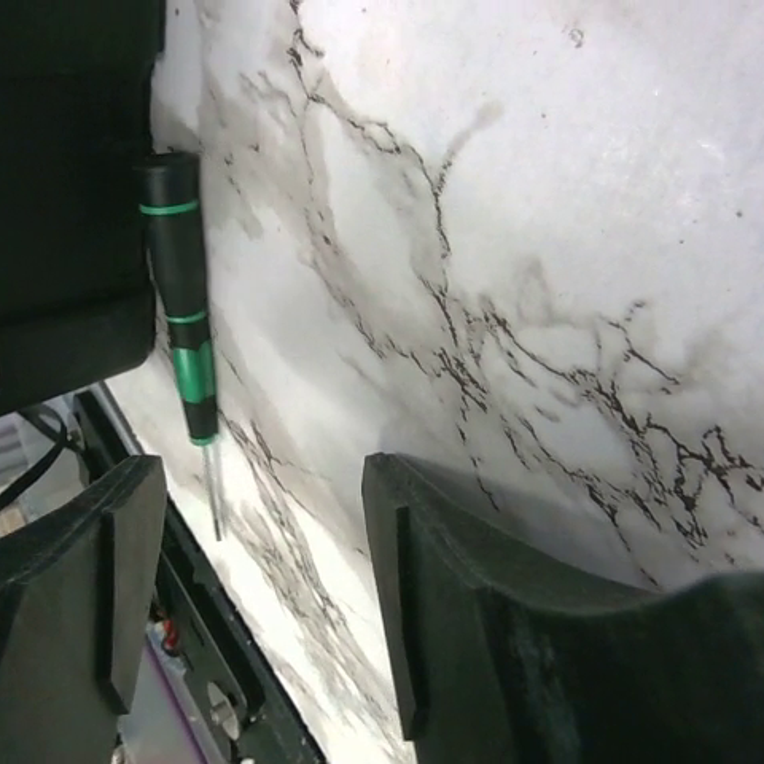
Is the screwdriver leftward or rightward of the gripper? left
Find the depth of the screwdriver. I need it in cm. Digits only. 17.6
